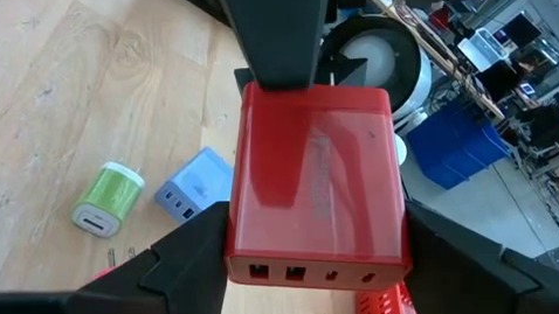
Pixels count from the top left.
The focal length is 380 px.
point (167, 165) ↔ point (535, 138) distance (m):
5.72
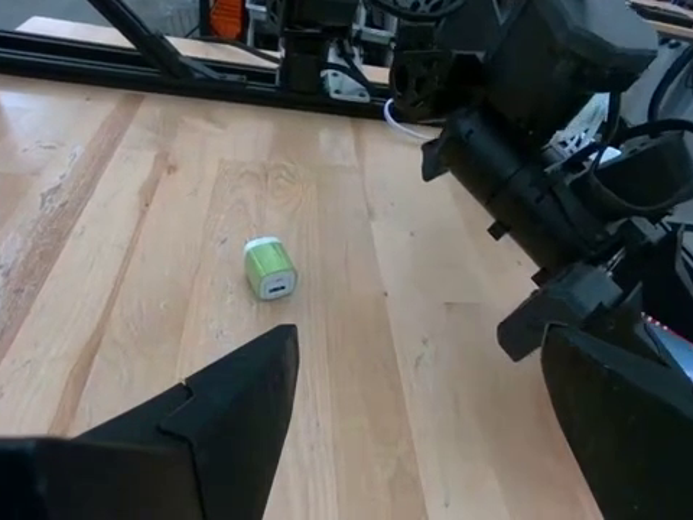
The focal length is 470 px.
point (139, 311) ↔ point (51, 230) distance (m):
0.11
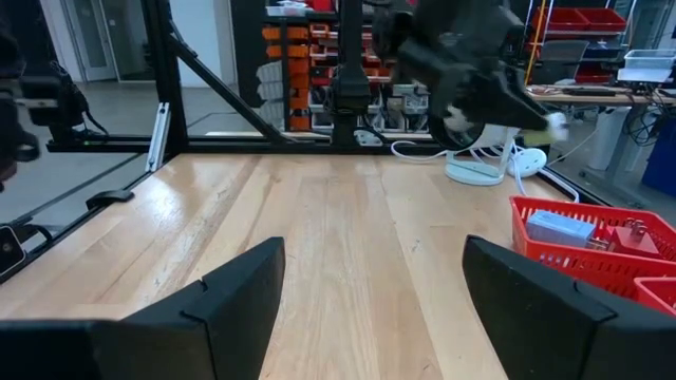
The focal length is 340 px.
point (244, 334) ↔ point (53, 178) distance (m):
3.32
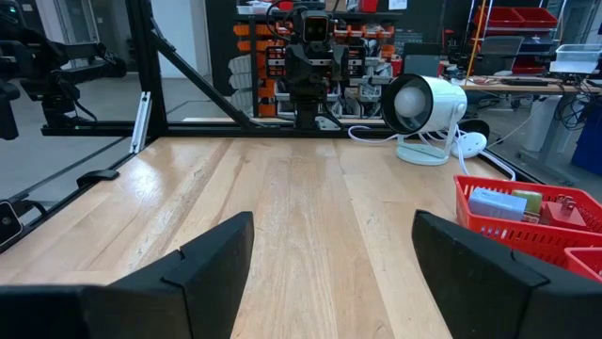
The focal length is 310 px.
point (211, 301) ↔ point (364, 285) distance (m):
0.26
